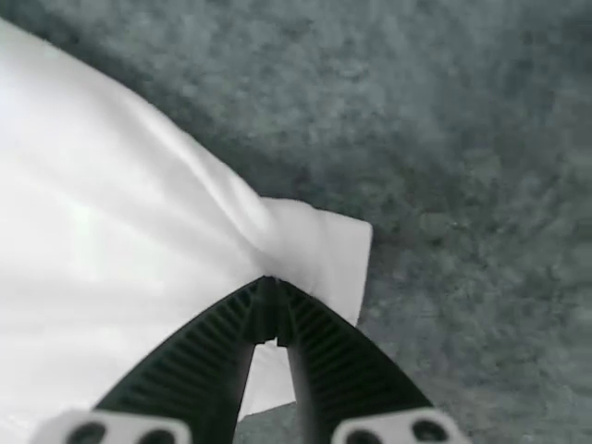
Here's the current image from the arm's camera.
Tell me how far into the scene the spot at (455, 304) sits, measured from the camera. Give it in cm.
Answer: 12.6 centimetres
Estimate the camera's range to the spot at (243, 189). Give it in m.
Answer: 0.109 metres
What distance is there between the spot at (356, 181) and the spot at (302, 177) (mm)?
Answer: 14 millimetres
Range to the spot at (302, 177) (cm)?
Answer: 11.1 centimetres
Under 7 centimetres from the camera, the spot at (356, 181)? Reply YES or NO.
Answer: NO
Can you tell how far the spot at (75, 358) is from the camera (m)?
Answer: 0.137 metres
